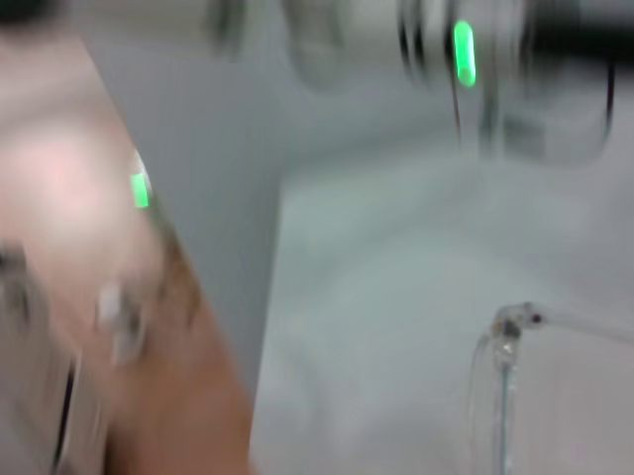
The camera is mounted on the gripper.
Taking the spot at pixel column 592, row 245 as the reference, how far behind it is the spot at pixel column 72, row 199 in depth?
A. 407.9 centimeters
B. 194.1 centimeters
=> B.
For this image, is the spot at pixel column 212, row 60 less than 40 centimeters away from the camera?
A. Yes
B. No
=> B.
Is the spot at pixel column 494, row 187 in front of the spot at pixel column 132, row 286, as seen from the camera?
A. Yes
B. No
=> A.
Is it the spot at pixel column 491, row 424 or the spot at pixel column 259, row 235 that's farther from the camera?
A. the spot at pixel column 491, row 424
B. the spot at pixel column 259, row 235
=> B.
